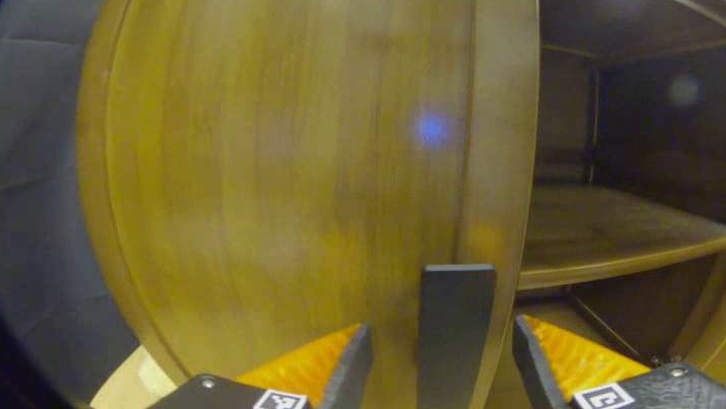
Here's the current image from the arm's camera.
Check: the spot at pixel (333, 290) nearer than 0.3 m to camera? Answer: Yep
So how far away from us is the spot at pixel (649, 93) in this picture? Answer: About 291 mm
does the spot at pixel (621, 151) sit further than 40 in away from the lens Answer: Nope
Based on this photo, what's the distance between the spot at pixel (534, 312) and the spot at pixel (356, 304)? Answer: About 535 mm
